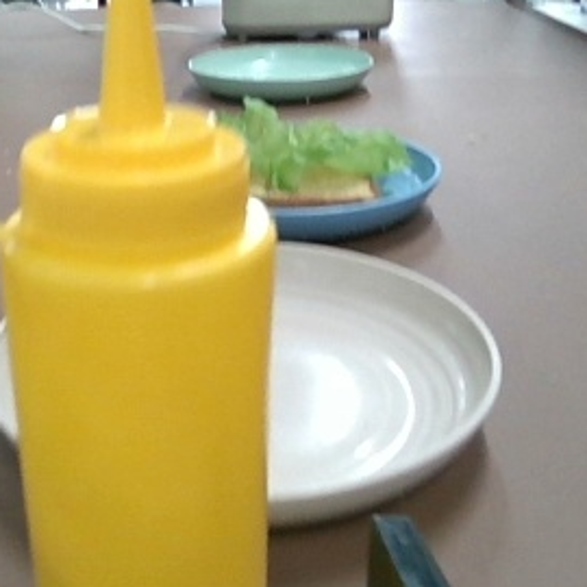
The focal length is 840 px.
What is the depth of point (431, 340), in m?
0.35
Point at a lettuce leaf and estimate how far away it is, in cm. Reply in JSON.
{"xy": [290, 153], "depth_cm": 53.7}
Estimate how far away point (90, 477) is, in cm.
13.8
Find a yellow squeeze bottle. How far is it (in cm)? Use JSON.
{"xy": [140, 246], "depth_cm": 12.3}
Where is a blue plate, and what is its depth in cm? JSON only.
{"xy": [405, 190], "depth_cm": 52.4}
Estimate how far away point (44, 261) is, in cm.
12.8
